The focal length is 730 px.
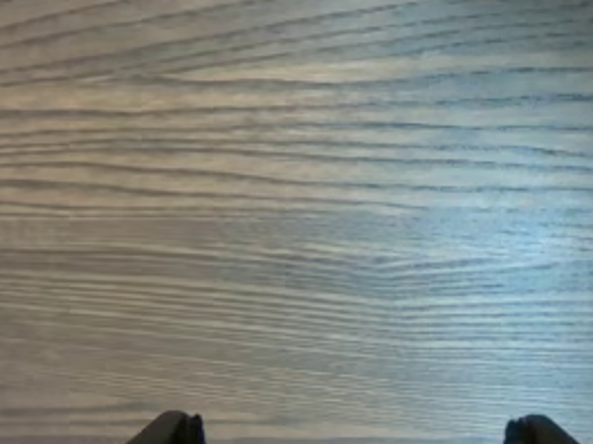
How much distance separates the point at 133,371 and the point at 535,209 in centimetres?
20.5

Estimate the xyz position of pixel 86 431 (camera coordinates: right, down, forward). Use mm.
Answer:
(-107, 108, 389)

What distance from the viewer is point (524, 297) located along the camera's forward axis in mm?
238

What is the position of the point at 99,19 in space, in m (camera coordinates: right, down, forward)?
(-0.062, -0.064, 0.232)

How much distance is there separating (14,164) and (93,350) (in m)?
0.100

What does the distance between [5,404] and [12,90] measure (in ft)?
0.678

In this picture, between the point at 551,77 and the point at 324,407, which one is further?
the point at 324,407

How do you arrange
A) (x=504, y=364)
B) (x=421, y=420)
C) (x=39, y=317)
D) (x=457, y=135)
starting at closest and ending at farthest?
(x=457, y=135)
(x=504, y=364)
(x=421, y=420)
(x=39, y=317)

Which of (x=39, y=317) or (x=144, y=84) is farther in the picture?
(x=39, y=317)

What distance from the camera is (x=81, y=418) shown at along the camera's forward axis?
1.258 feet

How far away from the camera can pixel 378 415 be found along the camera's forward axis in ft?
0.985

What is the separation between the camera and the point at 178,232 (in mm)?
277

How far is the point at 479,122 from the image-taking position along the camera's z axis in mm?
207

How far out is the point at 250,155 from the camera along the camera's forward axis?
24.3 cm

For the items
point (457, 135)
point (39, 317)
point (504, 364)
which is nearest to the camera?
point (457, 135)

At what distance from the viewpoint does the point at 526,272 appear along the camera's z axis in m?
0.232

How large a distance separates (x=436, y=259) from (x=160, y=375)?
0.505 feet

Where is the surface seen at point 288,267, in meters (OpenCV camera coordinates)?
(-0.002, 0.017, 0.268)

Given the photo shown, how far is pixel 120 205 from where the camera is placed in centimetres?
27.9

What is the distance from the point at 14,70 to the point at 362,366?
0.167 m

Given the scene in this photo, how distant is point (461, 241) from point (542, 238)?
26 millimetres

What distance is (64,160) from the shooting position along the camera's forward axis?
276mm

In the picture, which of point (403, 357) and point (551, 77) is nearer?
point (551, 77)
